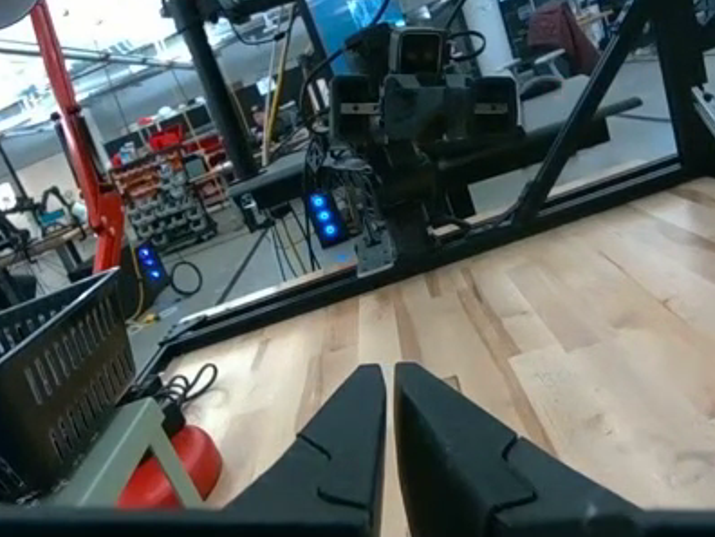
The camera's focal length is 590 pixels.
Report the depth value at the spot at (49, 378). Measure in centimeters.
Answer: 21.8
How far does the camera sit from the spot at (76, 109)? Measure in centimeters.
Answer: 54.6
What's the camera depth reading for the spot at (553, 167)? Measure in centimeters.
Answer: 72.8
